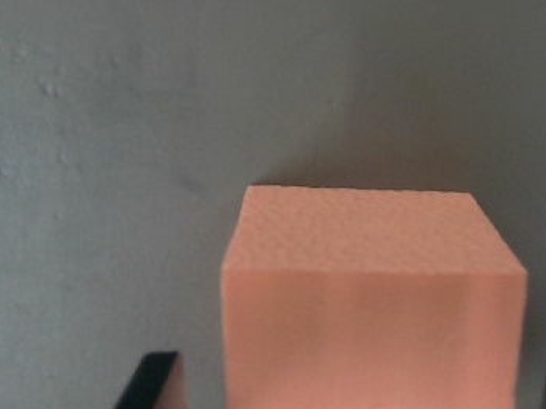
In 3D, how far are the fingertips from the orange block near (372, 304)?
1.3 inches, roughly.
